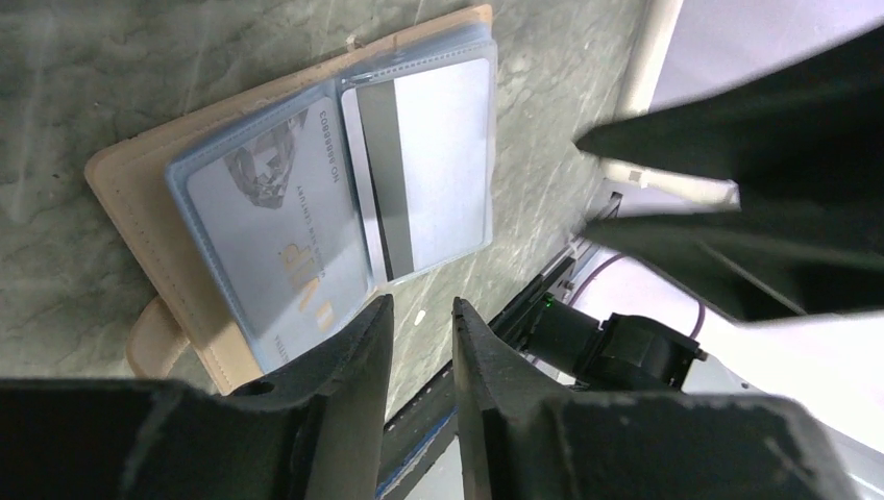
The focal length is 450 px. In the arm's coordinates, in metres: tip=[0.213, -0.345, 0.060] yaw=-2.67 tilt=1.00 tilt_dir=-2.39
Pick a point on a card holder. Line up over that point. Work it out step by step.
Card holder: pixel (333, 193)
Spot straight below the gripper: (336, 263)
Offset right in the picture ≈ 0.005 m
Offset up in the picture ≈ 0.027 m
Picture right, in the arm's axes = (cos(yaw), sin(yaw)) = (cos(-2.67), sin(-2.67)) = (-0.891, -0.454)
Picture up, in the arm's axes = (-sin(yaw), cos(yaw)) = (0.454, -0.891)
Move = offset right * picture right + offset up * picture up = 0.005 * (-0.891, -0.454) + 0.027 * (0.454, -0.891) = (0.008, -0.026) m
Target = tip + move = (0.213, -0.345) + (0.008, -0.026) = (0.221, -0.371) m
Distance to move = sqrt(0.008^2 + (-0.026)^2) = 0.027 m
Lined up before moving (within 0.02 m)? 0.027 >= 0.02, so no
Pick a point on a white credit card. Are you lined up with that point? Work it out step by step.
White credit card: pixel (271, 197)
Spot straight below the gripper: (336, 263)
Offset right in the picture ≈ -0.021 m
Offset up in the picture ≈ 0.038 m
Picture right, in the arm's axes = (cos(yaw), sin(yaw)) = (cos(-2.67), sin(-2.67)) = (-0.891, -0.454)
Picture up, in the arm's axes = (-sin(yaw), cos(yaw)) = (0.454, -0.891)
Move = offset right * picture right + offset up * picture up = -0.021 * (-0.891, -0.454) + 0.038 * (0.454, -0.891) = (0.036, -0.024) m
Target = tip + move = (0.213, -0.345) + (0.036, -0.024) = (0.249, -0.369) m
Distance to move = sqrt(0.036^2 + (-0.024)^2) = 0.043 m
Lined up (within 0.02 m)? 0.043 >= 0.02, so no
